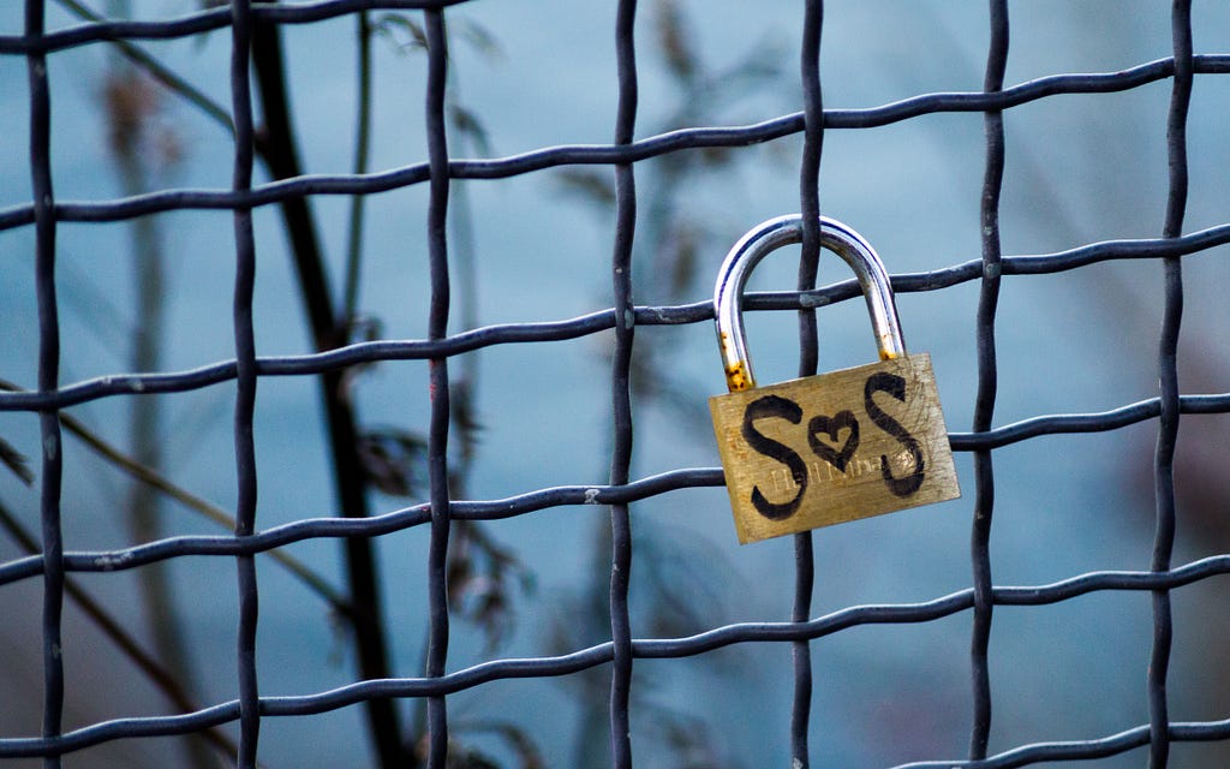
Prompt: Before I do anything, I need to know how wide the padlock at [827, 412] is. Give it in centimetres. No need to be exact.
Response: 4

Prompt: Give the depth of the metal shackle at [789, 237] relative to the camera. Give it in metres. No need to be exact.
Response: 0.29

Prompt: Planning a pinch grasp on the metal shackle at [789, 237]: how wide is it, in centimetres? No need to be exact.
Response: 3

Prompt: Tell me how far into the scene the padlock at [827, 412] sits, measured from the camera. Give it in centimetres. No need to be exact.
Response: 28

